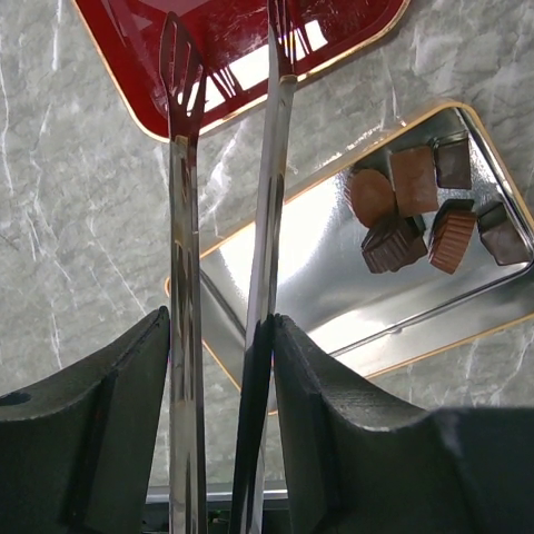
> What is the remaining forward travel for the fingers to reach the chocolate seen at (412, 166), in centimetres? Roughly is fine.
11 cm
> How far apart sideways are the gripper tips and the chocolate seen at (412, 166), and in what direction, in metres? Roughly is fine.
right 0.10 m
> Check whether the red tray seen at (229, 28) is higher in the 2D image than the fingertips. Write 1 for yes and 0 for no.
1
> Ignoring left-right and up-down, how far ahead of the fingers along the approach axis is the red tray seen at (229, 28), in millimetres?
179 mm
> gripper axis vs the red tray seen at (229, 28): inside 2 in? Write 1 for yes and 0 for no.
1
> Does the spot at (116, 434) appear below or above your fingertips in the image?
below
